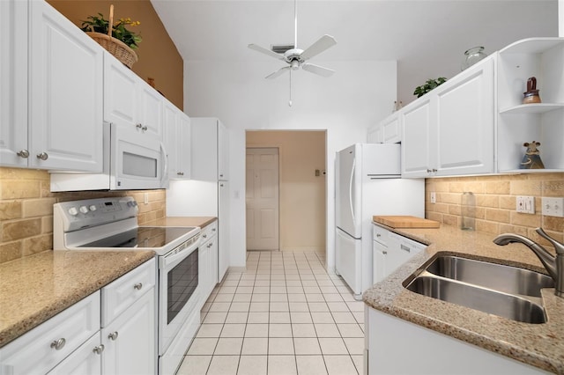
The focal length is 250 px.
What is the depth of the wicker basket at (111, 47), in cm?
159.0
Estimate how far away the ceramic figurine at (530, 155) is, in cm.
151.6
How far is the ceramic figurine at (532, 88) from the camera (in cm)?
148.6
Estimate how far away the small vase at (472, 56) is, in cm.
192.4
